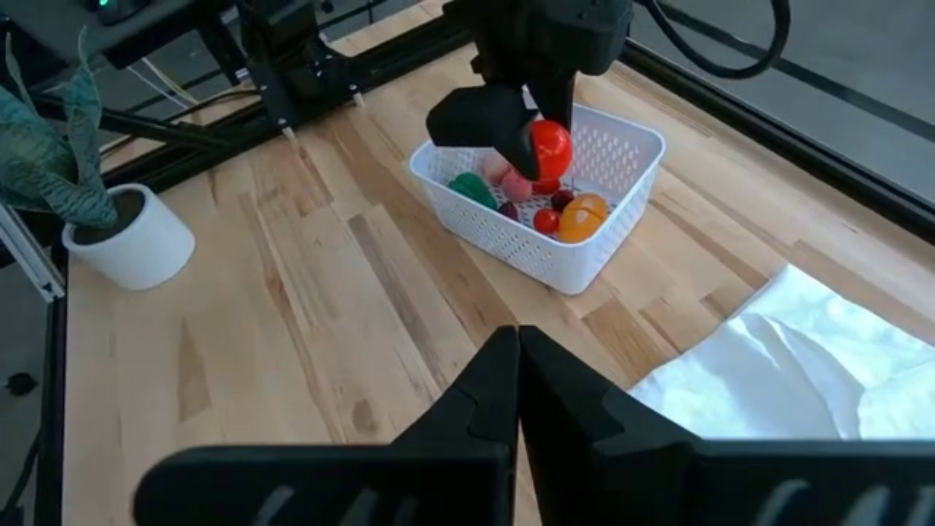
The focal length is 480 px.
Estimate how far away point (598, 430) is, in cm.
6.1
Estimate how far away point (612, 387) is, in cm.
7.4
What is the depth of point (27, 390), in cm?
152.7
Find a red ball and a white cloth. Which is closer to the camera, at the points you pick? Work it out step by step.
Red ball: at (550, 133), depth ≈ 38.0 cm
White cloth: at (807, 371), depth ≈ 31.7 cm
Compare the depths: 31.7 < 38.0
Closer: white cloth
